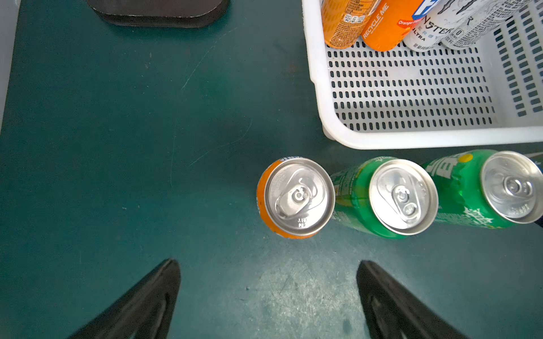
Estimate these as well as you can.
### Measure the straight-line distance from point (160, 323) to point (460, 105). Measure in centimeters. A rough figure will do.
41 cm

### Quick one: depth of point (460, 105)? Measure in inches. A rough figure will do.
11 in

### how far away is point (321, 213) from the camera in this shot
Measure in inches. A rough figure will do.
6 in

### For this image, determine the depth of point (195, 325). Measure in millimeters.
226 mm

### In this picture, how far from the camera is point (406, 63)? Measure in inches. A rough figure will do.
11 in

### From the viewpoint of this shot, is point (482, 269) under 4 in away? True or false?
False

